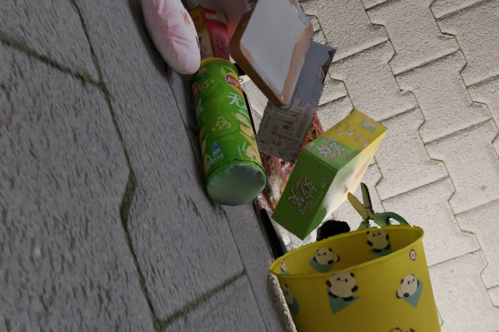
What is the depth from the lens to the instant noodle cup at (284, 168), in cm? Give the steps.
Edge pixels: (317, 114), (262, 201)
Real span across the line of sight ~ 19.0 cm
Span in the image = sqrt((317 - 262)**2 + (201 - 114)**2) = 103 px
Focal length ~ 590 px
Distance from the camera = focal length * real span / span in the image = 590 * 19.0 / 103 = 108.8 cm
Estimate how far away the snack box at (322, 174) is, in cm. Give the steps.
Edge pixels: (366, 114), (288, 231)
Real span across the line of sight ~ 23.9 cm
Span in the image = sqrt((366 - 288)**2 + (231 - 114)**2) = 141 px
Distance from the camera = focal length * real span / span in the image = 590 * 23.9 / 141 = 100.0 cm
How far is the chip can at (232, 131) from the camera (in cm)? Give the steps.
Edge pixels: (213, 57), (238, 206)
Real span across the line of sight ~ 18.9 cm
Span in the image = sqrt((238 - 213)**2 + (206 - 57)**2) = 151 px
Distance from the camera = focal length * real span / span in the image = 590 * 18.9 / 151 = 73.8 cm
